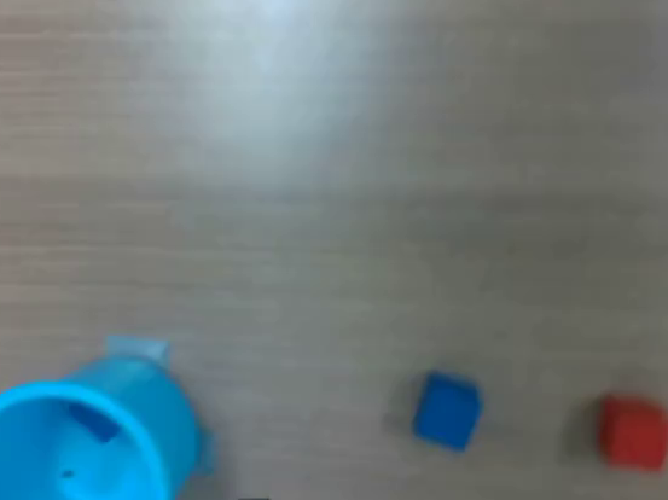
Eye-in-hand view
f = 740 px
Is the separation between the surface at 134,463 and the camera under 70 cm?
Yes

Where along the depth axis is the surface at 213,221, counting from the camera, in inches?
About 14.7 in

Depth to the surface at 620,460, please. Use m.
About 0.341 m

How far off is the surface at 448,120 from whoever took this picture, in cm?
About 35.5 cm

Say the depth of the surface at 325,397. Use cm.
About 37.8 cm

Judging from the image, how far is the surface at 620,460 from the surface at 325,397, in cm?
About 14.2 cm

